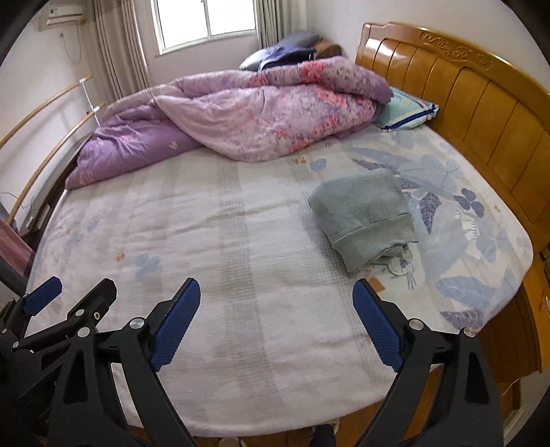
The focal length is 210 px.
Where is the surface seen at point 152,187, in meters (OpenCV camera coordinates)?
(-0.421, -0.122, 0.646)

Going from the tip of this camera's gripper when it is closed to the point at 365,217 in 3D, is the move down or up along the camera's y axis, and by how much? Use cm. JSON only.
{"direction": "up", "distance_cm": 4.8}

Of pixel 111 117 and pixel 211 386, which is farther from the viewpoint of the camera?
pixel 111 117

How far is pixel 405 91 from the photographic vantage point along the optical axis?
919 millimetres

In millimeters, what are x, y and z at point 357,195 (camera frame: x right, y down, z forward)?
(185, -59, 436)

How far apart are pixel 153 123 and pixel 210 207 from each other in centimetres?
63.4

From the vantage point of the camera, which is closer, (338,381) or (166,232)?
(338,381)

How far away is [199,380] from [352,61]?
246.8 centimetres

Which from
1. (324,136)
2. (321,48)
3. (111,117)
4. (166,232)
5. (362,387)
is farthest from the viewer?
(321,48)

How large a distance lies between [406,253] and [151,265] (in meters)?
0.62

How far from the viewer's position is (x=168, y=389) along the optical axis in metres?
0.27

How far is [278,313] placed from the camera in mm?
377

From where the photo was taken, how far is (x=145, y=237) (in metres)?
0.51

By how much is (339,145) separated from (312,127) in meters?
0.14

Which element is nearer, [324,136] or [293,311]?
[293,311]

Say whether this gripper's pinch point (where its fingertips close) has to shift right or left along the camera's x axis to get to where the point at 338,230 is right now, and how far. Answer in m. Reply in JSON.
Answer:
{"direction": "right", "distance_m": 0.131}

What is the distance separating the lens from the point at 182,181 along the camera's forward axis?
0.65 m

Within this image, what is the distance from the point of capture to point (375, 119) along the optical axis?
0.85m

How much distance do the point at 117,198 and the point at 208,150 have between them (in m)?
0.40

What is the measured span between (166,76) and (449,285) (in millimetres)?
3570

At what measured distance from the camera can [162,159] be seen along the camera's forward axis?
2.429 ft

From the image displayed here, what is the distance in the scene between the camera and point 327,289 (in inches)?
15.80

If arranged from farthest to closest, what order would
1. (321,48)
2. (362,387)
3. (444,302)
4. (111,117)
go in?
(321,48) > (111,117) > (444,302) > (362,387)

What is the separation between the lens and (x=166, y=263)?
45.9cm

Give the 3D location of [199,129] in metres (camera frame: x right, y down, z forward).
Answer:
(-0.280, -0.356, 0.715)

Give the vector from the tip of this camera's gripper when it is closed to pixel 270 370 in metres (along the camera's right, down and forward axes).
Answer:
(-0.006, 0.225, 0.179)

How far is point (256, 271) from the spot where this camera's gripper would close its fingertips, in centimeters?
31.8
